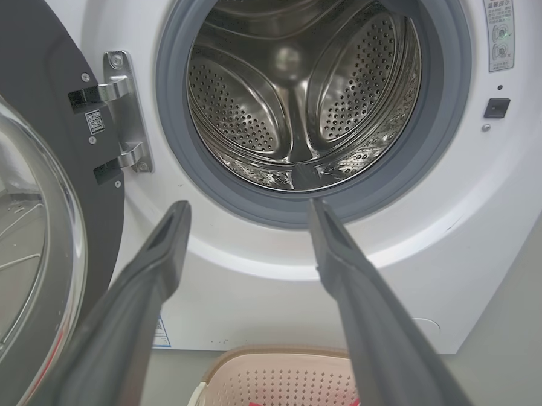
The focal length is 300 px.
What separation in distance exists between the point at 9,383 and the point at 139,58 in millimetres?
316

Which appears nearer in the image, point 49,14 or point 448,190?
point 49,14

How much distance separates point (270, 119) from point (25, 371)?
2.112 feet

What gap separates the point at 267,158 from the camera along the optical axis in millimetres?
787

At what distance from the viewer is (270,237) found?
0.44 meters

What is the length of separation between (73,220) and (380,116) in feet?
2.26

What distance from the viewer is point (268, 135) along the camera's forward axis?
0.76 m

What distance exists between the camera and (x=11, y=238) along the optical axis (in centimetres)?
22.9

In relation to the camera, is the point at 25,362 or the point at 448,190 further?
the point at 448,190

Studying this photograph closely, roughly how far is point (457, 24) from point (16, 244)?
1.472 ft

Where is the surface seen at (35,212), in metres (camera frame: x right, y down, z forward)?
(-0.187, 0.007, 0.224)

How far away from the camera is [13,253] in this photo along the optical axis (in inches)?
9.30

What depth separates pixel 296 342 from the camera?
549 mm

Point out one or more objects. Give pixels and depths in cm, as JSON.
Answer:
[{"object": "basket", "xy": [275, 380], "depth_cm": 47.5}, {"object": "drum", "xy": [302, 90], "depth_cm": 69.5}]

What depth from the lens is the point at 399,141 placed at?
0.41 metres

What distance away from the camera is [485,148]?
0.36m

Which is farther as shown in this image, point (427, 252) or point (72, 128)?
point (427, 252)

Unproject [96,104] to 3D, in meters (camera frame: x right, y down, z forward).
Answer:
(-0.170, -0.096, 0.276)
